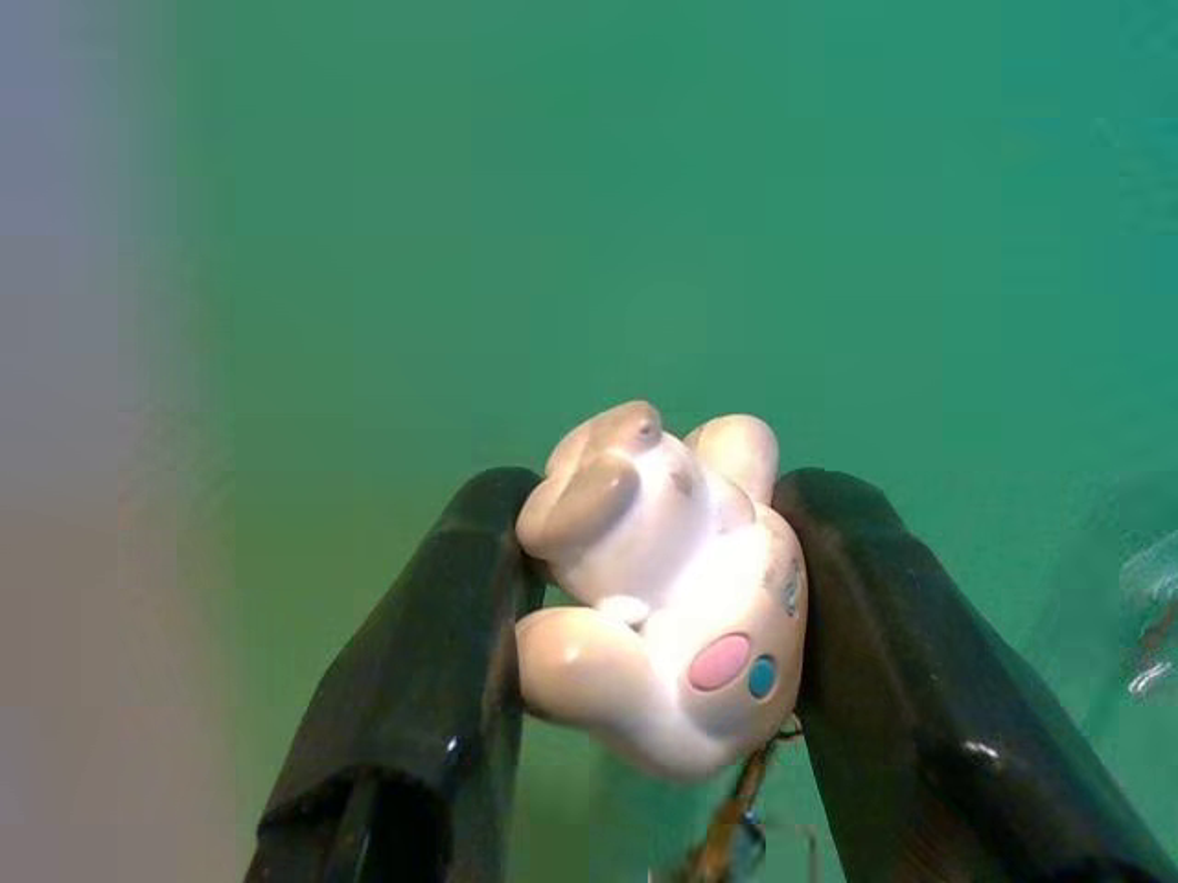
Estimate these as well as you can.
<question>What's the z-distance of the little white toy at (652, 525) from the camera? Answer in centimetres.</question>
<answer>7.6 centimetres.</answer>
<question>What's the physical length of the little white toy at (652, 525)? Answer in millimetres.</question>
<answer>36 millimetres.</answer>
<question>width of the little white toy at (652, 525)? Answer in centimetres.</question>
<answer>2.5 centimetres.</answer>
